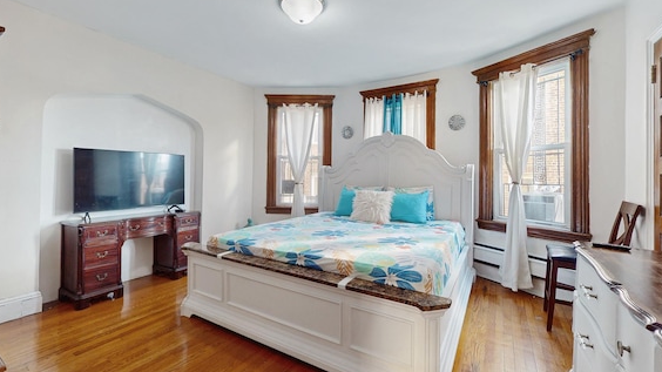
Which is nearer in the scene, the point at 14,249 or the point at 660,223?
the point at 660,223

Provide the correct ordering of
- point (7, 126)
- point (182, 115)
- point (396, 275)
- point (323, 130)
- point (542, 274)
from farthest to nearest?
1. point (323, 130)
2. point (182, 115)
3. point (542, 274)
4. point (7, 126)
5. point (396, 275)

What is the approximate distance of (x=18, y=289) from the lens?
2.63 m

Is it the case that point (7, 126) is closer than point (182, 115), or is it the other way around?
point (7, 126)

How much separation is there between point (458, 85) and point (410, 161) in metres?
1.13

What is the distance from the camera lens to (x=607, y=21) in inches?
105

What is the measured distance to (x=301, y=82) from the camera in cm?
465

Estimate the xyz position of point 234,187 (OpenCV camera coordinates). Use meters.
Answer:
(-1.46, 0.01, 4.71)

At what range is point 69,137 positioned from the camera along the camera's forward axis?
307cm

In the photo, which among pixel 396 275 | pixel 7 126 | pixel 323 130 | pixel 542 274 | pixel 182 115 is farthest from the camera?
pixel 323 130

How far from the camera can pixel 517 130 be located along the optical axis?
10.7 feet

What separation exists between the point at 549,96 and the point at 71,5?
4484mm

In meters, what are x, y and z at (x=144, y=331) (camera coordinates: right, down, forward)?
(-1.43, 1.11, 2.41)

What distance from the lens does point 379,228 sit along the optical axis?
307 centimetres

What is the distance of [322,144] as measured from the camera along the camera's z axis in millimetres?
4905

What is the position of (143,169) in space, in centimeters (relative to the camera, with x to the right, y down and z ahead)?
(-213, -19, 354)

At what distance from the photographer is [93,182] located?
121 inches

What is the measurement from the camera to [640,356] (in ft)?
2.71

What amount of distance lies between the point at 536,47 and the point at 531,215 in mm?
1726

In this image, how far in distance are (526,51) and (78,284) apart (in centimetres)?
491

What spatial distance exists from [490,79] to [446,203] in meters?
1.51

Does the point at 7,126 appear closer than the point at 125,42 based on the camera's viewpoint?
Yes

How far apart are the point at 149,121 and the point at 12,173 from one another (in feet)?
4.69
